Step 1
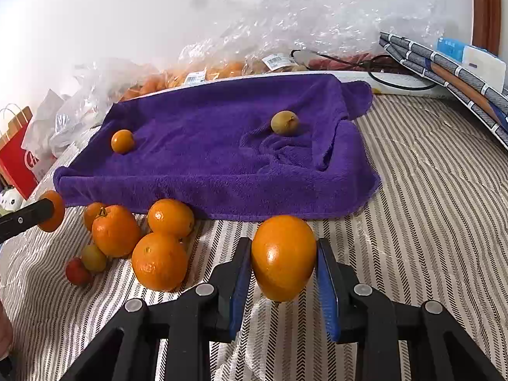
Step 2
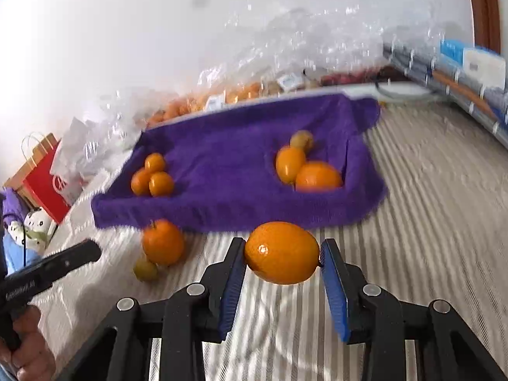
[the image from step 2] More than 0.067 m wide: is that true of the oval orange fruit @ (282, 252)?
Nope.
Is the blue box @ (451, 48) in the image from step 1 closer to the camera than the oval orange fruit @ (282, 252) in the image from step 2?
Nope.
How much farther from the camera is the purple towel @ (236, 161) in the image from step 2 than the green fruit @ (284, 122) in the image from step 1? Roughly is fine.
0.07 m.
